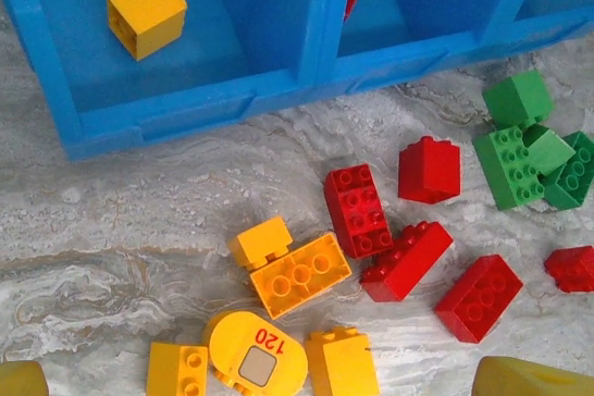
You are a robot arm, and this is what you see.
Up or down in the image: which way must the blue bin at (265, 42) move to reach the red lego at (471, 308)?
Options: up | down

down

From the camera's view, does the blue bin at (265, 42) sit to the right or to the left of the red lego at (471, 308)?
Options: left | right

left

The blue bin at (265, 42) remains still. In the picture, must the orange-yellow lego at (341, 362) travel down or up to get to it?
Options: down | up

up

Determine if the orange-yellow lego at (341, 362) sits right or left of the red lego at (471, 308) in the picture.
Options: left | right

left

